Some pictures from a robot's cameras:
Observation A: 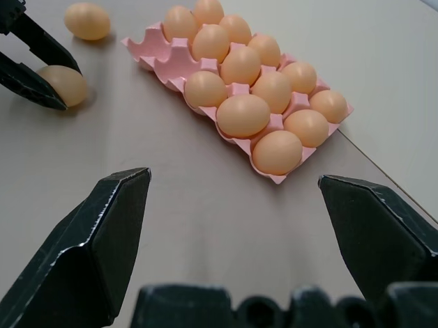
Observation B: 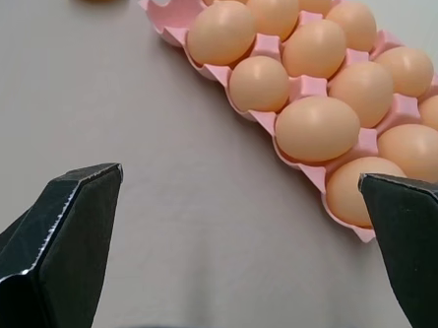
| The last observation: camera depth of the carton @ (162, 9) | 29.9 cm |
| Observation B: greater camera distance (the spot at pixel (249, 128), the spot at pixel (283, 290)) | the spot at pixel (249, 128) |
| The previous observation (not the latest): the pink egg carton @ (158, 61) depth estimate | 29.1 cm |
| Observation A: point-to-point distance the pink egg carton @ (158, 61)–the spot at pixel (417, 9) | 50.9 cm |
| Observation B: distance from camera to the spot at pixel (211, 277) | 21.9 cm |
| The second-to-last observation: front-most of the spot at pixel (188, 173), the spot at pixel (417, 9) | the spot at pixel (188, 173) |
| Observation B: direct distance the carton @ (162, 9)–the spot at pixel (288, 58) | 10.8 cm |
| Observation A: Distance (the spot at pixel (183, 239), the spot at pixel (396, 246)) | 18.3 cm |
